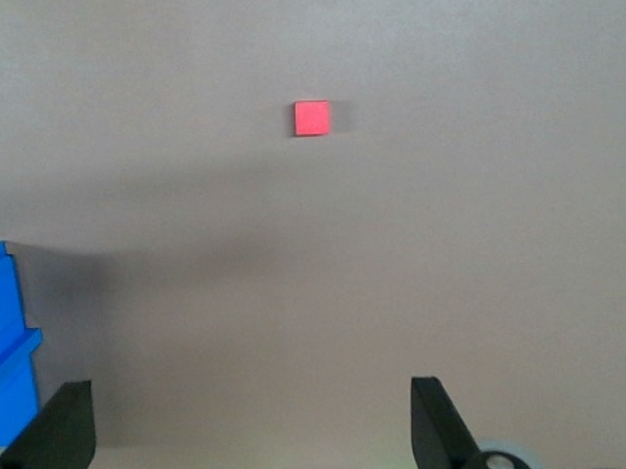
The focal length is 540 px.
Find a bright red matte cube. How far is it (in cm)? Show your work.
Position in the image: (311, 113)
Edge pixels: (294, 118), (329, 118)
Size in pixels = 329 - 294 = 35 px
Real size ≈ 3.7 cm
Distance from the camera = focal length × real size / size in pixels = 540 × 3.7 / 35 = 57.1 cm
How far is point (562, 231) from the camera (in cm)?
61.8
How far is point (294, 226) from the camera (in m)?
0.63
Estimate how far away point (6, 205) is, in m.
0.64
